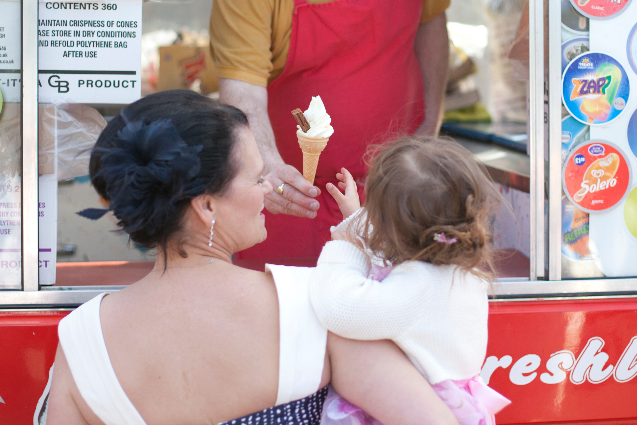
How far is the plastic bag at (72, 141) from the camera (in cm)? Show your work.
Edge pixels: (67, 103), (67, 179)
Physical size ≈ 15.6 cm
Size in pixels = 179 - 103 = 76 px
Focal length ≈ 1620 px
Distance = focal length * physical size / size in pixels = 1620 * 15.6 / 76 = 332.5 cm
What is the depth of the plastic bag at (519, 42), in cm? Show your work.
Edge pixels: (526, 1), (526, 80)
Physical size ≈ 17.8 cm
Size in pixels = 80 - 1 = 79 px
Distance = focal length * physical size / size in pixels = 1620 * 17.8 / 79 = 365.0 cm
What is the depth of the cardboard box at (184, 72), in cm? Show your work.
Edge pixels: (158, 77), (217, 77)
Physical size ≈ 18.6 cm
Size in pixels = 217 - 158 = 59 px
Distance = focal length * physical size / size in pixels = 1620 * 18.6 / 59 = 510.7 cm
